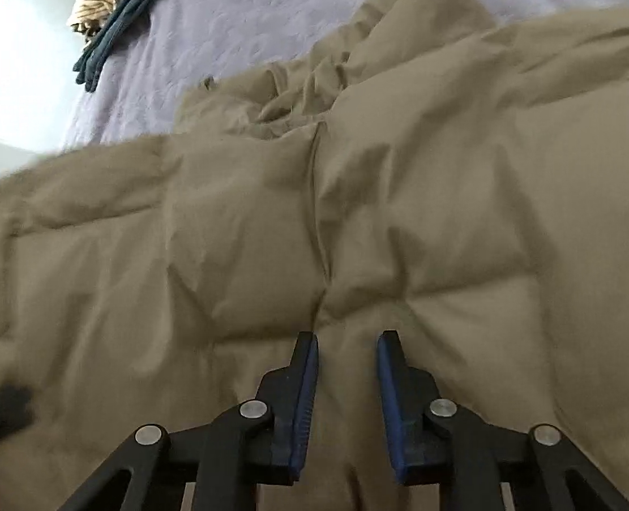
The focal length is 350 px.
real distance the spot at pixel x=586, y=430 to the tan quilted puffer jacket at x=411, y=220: 10cm
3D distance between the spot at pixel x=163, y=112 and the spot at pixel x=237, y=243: 41cm
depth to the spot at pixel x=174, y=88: 46cm
